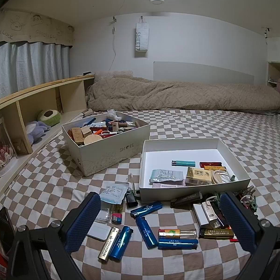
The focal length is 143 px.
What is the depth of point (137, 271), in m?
0.190
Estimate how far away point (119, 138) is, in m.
0.474
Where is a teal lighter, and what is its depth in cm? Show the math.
Location: (183, 163)
Opposite edges: (171, 163), (195, 164)
Apparent size = √((195 - 171)² + (164 - 163)²) = 24 px
True size ≈ 8.3 cm
Depth = focal length × true size / apparent size = 143 × 8.3 / 24 = 49.5 cm
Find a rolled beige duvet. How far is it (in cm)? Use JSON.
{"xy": [184, 95], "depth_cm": 109.0}
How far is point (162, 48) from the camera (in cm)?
109.7
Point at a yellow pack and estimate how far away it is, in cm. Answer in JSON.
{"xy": [198, 177], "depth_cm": 38.8}
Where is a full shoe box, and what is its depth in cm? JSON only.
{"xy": [114, 153], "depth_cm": 48.6}
